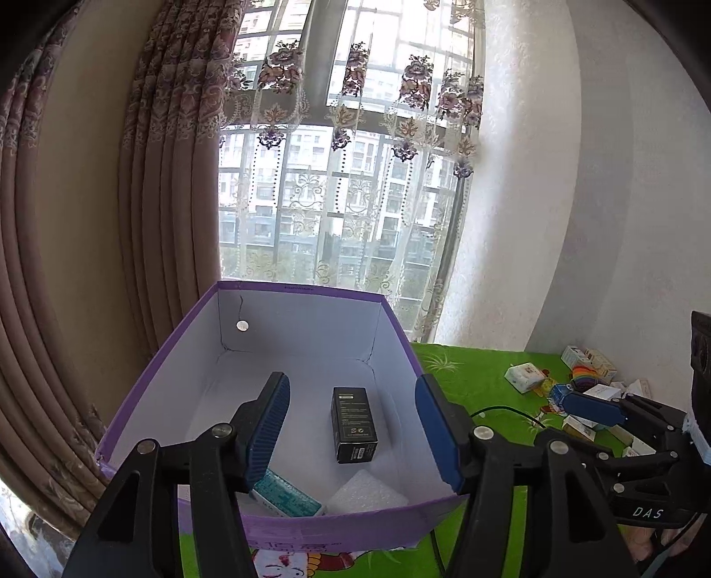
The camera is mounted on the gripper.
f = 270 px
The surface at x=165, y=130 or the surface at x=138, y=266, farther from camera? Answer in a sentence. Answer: Seen from the camera, of the surface at x=165, y=130 and the surface at x=138, y=266 the further one is the surface at x=138, y=266.
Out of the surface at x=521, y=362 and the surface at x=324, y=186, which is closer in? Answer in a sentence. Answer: In the depth comparison of the surface at x=521, y=362 and the surface at x=324, y=186, the closer one is the surface at x=521, y=362.
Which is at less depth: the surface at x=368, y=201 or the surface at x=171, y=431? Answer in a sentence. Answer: Out of the surface at x=368, y=201 and the surface at x=171, y=431, closest to the camera is the surface at x=171, y=431.
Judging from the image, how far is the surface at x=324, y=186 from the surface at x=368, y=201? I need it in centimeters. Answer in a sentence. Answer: The estimated distance from the surface at x=368, y=201 to the surface at x=324, y=186 is 12.8 cm.
